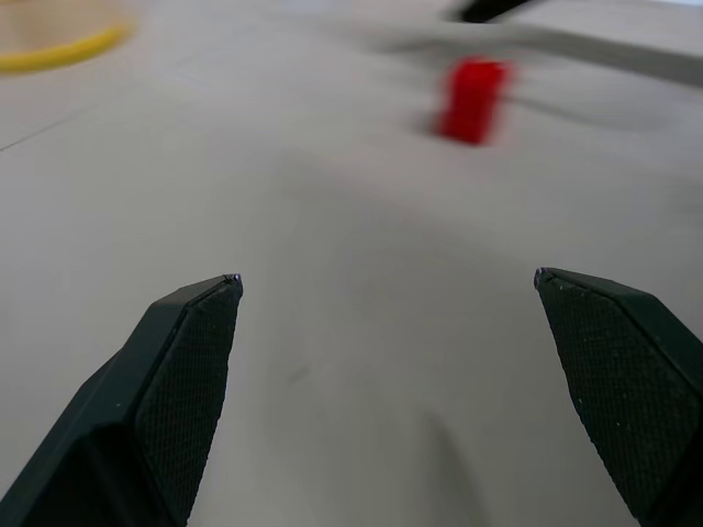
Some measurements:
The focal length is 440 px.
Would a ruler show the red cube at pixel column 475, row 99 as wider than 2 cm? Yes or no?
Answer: yes
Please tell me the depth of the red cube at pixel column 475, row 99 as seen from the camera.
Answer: about 23.9 cm
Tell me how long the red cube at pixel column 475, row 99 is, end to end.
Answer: about 4.5 cm
